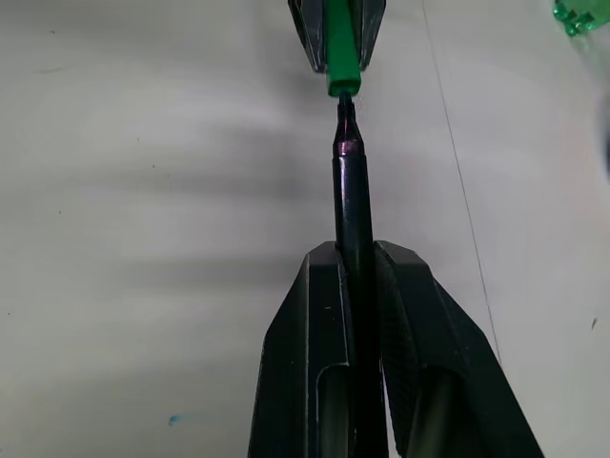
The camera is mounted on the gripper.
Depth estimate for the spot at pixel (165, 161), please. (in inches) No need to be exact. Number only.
7
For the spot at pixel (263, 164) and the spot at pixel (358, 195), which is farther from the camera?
spot at pixel (263, 164)
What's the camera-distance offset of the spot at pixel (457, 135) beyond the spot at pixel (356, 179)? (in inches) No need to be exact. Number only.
8
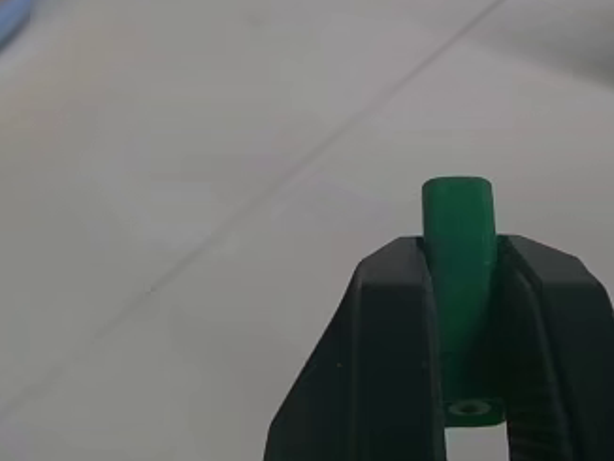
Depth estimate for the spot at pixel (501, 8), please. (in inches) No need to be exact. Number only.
15
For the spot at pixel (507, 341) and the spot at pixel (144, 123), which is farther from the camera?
spot at pixel (144, 123)
